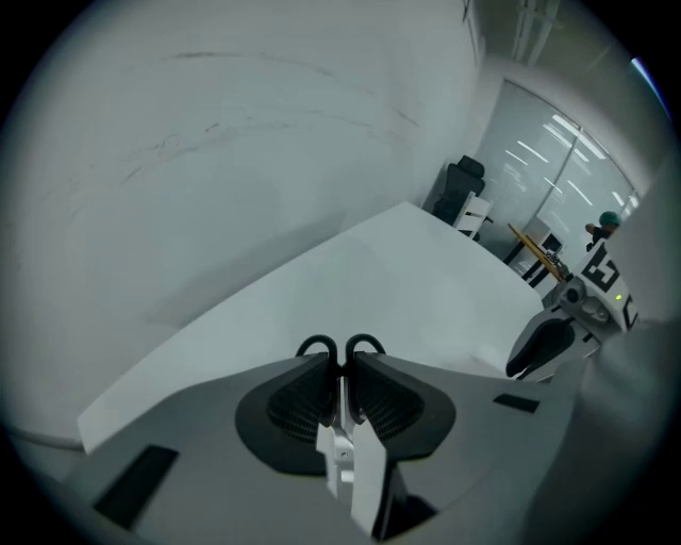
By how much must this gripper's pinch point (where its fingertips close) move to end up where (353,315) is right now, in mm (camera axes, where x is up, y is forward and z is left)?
(2, 84, -9)

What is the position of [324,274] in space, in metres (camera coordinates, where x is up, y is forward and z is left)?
(0.000, 0.231, 0.023)

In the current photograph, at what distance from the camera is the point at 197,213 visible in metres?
0.236

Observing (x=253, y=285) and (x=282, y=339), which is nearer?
(x=282, y=339)

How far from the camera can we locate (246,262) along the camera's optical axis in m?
0.390

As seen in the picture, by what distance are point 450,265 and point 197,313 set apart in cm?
62.1

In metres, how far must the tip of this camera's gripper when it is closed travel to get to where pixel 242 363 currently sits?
0.114

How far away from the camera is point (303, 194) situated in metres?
0.414

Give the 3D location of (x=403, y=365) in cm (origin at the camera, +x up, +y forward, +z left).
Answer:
(-4.8, 7.5, -3.4)

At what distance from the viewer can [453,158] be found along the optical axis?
5.044ft

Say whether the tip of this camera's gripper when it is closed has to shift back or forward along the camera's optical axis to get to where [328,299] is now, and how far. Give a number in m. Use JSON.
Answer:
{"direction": "forward", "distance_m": 0.094}

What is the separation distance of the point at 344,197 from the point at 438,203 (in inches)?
60.97

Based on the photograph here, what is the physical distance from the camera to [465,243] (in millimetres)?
407

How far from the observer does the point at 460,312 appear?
0.741 ft

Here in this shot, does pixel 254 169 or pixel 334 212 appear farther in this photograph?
pixel 334 212

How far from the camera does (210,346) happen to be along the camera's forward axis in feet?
0.443

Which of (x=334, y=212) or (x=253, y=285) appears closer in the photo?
(x=253, y=285)

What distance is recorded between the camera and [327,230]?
23.33 inches

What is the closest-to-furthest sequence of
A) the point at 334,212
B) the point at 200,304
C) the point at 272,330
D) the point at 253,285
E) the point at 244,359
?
the point at 244,359 → the point at 272,330 → the point at 253,285 → the point at 200,304 → the point at 334,212

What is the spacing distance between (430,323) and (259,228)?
41.0 centimetres

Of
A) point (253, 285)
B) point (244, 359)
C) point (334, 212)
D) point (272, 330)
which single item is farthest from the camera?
point (334, 212)

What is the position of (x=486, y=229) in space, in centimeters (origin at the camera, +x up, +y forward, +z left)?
(59.1, 165.0, -194.1)

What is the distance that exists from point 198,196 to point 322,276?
0.277 m

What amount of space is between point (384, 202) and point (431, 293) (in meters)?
0.748

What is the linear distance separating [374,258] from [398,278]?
5.5cm

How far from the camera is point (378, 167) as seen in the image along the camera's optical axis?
23.70 inches

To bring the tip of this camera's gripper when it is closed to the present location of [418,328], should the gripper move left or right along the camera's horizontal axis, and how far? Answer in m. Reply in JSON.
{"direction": "right", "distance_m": 0.097}
